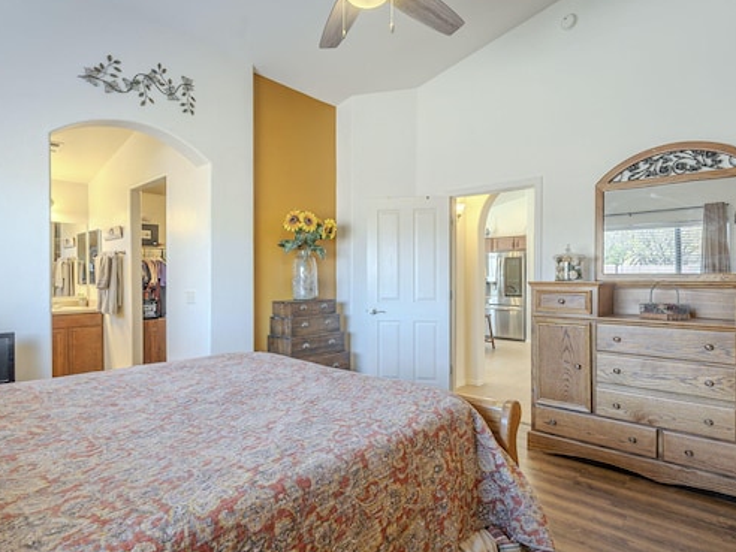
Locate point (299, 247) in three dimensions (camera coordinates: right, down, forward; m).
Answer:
(-0.68, -0.28, 4.21)

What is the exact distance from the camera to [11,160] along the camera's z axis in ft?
8.23

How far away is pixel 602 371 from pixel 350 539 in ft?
7.78

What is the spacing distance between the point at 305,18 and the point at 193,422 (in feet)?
10.2

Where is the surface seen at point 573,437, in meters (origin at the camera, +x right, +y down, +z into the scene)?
(1.39, 1.09, 2.89)

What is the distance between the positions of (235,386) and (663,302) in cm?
286

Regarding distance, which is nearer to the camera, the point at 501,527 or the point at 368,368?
the point at 501,527

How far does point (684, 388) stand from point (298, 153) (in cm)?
366

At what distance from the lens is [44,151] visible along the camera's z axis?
2.62 m

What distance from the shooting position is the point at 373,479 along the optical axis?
1.09m

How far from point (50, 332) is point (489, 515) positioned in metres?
2.75

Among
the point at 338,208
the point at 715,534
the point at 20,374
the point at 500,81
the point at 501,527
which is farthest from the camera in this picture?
the point at 338,208

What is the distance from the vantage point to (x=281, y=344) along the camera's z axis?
3801mm

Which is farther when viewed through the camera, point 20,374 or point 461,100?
point 461,100

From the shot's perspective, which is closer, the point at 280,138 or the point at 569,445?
the point at 569,445

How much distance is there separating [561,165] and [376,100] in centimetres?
203

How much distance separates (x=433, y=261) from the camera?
4210 millimetres

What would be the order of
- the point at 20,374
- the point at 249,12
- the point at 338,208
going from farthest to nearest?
1. the point at 338,208
2. the point at 249,12
3. the point at 20,374

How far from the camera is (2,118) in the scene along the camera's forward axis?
2475mm

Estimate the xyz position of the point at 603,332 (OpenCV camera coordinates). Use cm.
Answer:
(154, 37, 280)

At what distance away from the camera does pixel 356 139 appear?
4490 mm

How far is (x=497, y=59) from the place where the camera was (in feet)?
12.6

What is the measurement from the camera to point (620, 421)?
272 cm
